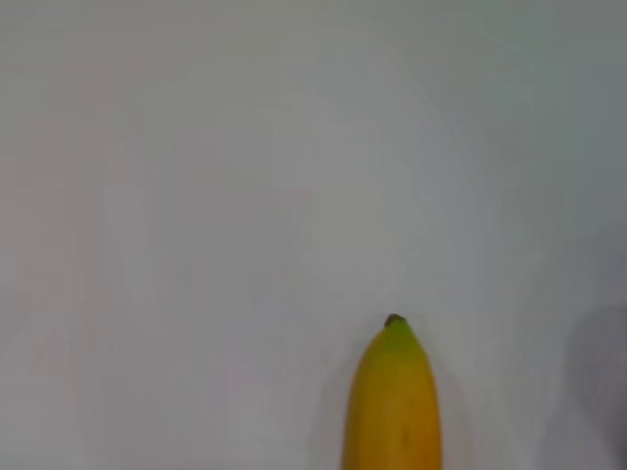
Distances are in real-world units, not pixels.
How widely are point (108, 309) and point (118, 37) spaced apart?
0.181 meters

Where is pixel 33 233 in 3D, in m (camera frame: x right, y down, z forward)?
(-0.132, -0.002, 0.292)

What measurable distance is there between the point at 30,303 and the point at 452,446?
7.58 inches

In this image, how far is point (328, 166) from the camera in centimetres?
31.5

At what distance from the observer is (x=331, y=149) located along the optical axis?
0.321 meters

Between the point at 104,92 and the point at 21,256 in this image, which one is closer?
the point at 21,256

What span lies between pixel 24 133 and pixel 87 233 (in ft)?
0.260

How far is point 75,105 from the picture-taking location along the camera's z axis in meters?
0.337

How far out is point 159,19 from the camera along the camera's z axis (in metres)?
0.370

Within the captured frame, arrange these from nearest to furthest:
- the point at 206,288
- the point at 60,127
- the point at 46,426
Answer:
the point at 46,426 → the point at 206,288 → the point at 60,127

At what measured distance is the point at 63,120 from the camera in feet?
1.085

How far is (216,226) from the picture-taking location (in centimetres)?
29.4

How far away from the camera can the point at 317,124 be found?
330 millimetres

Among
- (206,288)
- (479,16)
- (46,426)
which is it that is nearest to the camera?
(46,426)

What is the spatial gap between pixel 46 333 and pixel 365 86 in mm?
212

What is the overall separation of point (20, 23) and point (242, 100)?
15.4cm

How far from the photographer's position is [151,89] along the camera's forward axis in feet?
1.121

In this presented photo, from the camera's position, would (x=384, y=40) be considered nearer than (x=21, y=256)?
No

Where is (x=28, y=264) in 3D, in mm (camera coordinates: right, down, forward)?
(-131, 13, 283)

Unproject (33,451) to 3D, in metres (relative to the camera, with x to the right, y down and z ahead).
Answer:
(-0.107, 0.084, 0.237)

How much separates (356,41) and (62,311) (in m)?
0.225

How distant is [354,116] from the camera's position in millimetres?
333
